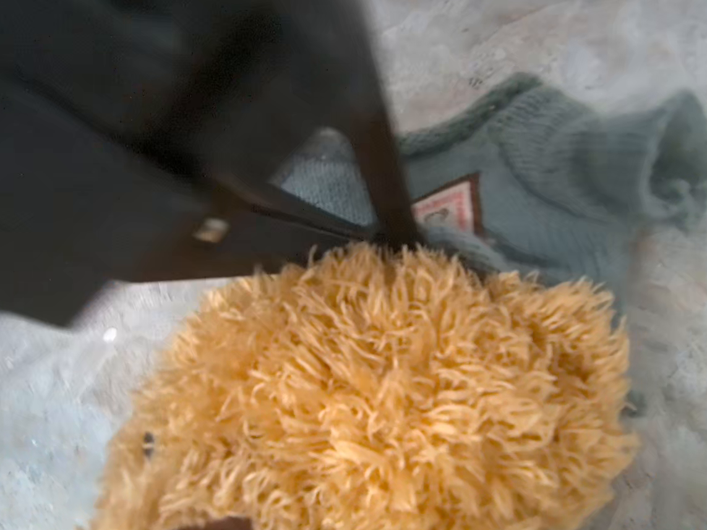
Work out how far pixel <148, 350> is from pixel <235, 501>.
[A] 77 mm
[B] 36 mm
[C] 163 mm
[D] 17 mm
[C]
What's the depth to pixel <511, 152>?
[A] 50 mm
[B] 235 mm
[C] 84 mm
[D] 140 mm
[D]
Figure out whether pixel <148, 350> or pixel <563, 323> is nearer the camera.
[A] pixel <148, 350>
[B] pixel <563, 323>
[B]
